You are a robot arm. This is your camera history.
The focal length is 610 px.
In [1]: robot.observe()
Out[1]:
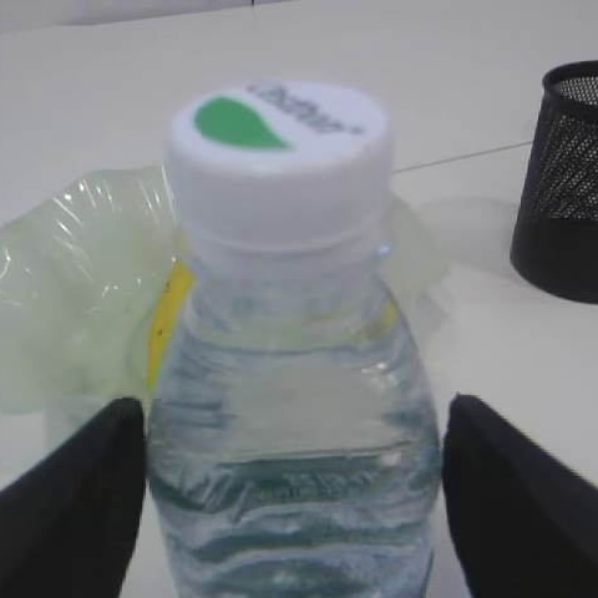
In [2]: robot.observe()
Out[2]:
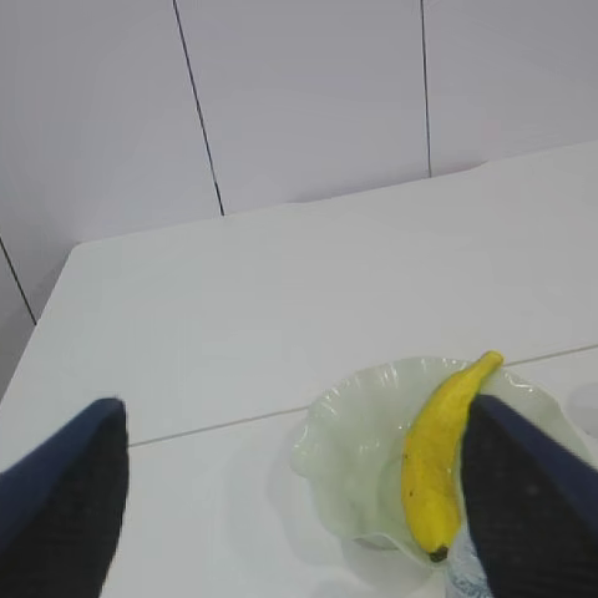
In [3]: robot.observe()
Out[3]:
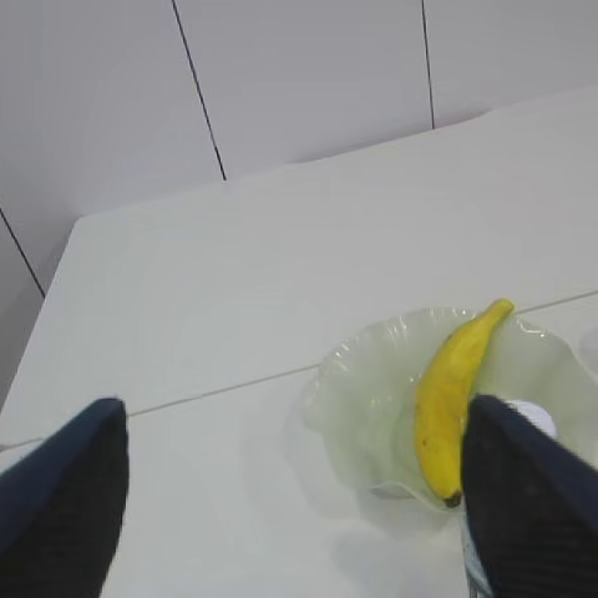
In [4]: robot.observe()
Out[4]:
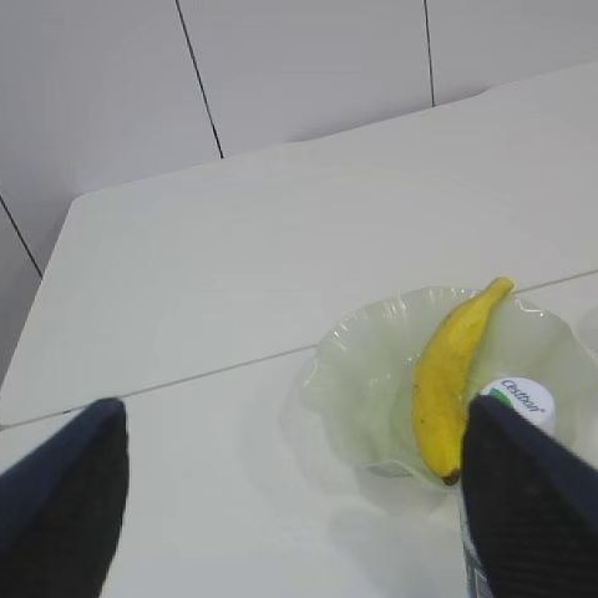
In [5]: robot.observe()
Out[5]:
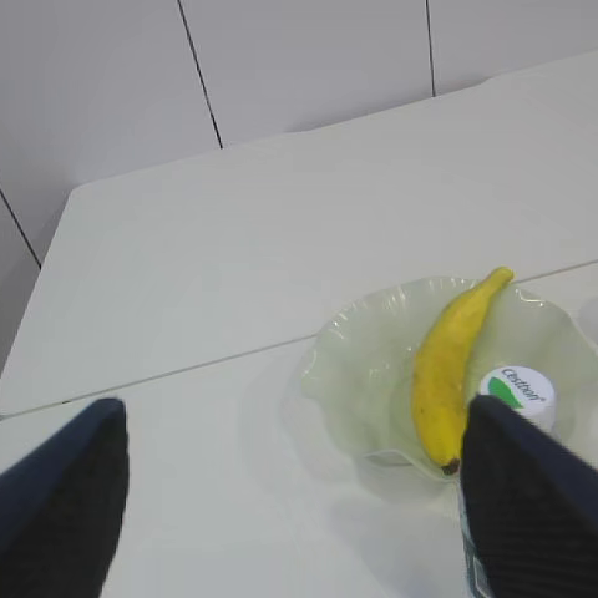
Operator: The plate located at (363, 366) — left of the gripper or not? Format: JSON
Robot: {"estimate": false}
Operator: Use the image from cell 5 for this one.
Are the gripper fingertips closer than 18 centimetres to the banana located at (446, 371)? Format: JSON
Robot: {"estimate": false}
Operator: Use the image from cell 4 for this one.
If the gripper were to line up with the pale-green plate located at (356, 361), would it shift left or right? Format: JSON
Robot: {"estimate": "right"}
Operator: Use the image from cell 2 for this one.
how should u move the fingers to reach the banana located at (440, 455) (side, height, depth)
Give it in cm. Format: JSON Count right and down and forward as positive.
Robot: {"right_cm": 11.8, "down_cm": 22.5, "forward_cm": 29.4}
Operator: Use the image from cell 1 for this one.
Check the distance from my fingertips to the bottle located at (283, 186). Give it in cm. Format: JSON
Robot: {"estimate_cm": 6.3}
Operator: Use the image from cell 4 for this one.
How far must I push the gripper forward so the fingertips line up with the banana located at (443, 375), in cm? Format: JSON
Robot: {"estimate_cm": 31.9}
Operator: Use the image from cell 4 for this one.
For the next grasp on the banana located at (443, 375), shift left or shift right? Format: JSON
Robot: {"estimate": "right"}
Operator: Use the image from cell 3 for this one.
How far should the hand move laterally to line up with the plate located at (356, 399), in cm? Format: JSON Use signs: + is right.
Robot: {"right_cm": 6.0}
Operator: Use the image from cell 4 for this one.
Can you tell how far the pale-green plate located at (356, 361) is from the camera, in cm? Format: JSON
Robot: {"estimate_cm": 53.9}
